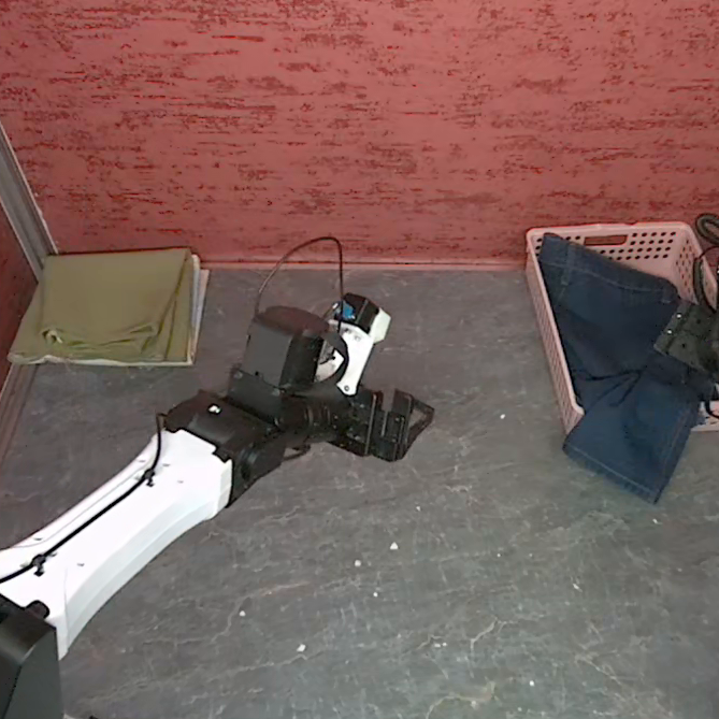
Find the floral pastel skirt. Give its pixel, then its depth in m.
(200, 278), 1.214 m
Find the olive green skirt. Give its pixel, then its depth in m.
(120, 306), 1.104 m
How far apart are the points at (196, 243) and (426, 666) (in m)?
0.729
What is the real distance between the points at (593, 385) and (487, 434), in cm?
15.5
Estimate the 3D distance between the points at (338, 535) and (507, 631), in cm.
22.8
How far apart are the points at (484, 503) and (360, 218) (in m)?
0.478
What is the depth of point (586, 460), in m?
0.950
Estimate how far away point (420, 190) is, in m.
1.158
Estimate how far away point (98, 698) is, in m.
0.830
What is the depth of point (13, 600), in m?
0.446
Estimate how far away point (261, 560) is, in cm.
92.8
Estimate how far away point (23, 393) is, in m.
1.109
